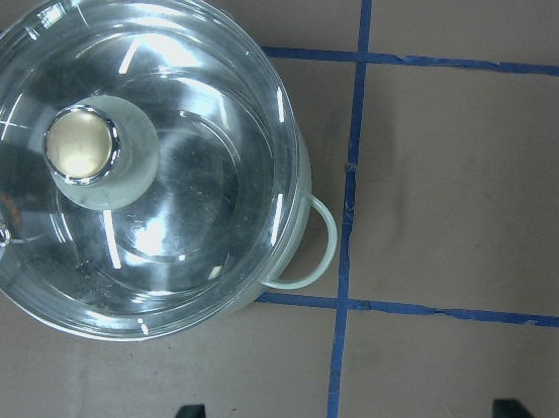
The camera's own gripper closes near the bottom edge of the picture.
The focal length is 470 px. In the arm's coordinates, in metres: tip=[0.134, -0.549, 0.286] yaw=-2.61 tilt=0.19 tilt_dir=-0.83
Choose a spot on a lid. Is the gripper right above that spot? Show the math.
Lid: pixel (142, 157)
Going straight down, the gripper lands at: (337, 329)
Offset right in the picture ≈ -0.118 m
Offset up in the picture ≈ 0.121 m
Picture right, in the arm's axes = (cos(yaw), sin(yaw)) = (cos(-2.61), sin(-2.61)) = (-0.862, -0.507)
Picture up, in the arm's axes = (-sin(yaw), cos(yaw)) = (0.507, -0.862)
Move = offset right × picture right + offset up × picture up = -0.118 × (-0.862, -0.507) + 0.121 × (0.507, -0.862) = (0.163, -0.044) m
Goal = tip + move = (0.134, -0.549) + (0.163, -0.044) = (0.297, -0.593) m
Length of the move = √(0.163² + (-0.044)²) = 0.169 m
Lined up (within 0.02 m)? 0.169 ≥ 0.02, so no
